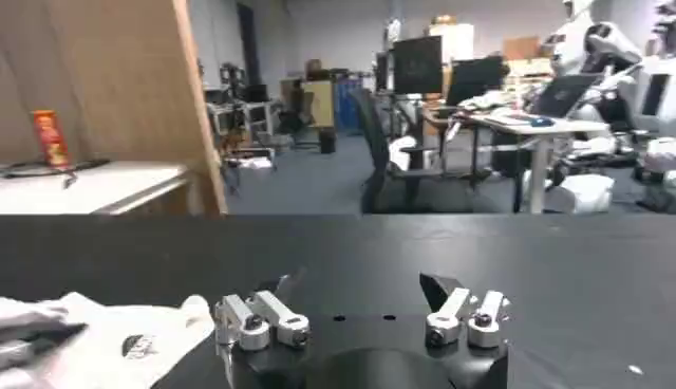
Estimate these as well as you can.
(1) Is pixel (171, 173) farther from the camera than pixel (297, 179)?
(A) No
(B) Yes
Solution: A
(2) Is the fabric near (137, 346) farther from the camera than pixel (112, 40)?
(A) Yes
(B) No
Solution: B
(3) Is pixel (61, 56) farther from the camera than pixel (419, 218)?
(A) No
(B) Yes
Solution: B
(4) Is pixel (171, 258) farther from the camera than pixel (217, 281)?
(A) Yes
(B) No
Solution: A
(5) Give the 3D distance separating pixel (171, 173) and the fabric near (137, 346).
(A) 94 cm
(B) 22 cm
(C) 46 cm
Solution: A
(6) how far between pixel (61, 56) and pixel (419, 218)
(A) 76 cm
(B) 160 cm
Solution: B
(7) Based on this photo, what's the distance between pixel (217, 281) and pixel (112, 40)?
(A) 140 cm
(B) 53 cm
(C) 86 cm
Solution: A
